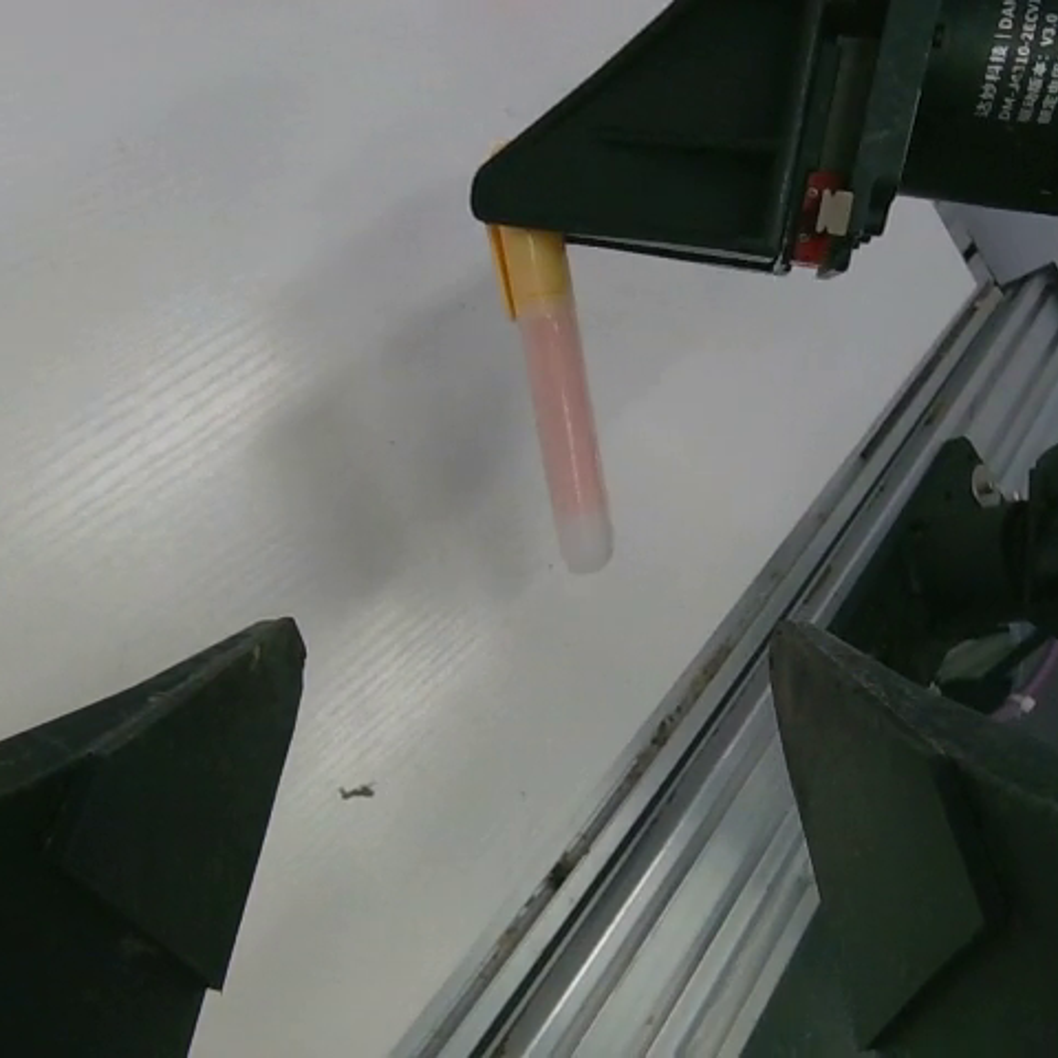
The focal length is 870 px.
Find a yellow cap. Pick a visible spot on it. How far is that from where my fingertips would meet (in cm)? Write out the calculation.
Where the fingertips would meet: at (534, 635), depth ≈ 14.9 cm
Yellow cap: at (530, 258), depth ≈ 22.3 cm
Ahead = object depth − fingertip depth = 22.3 − 14.9 = 7.4 cm
Right of the fingertips ≈ -0.4 cm
Down from the fingertips ≈ -8.9 cm
Distance = √(ahead² + right² + down²) = √(7.4² + (-0.4)² + (-8.9)²) = 11.6 cm
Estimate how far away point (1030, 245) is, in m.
0.630
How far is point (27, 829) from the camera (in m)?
0.075
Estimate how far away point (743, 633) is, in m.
0.406
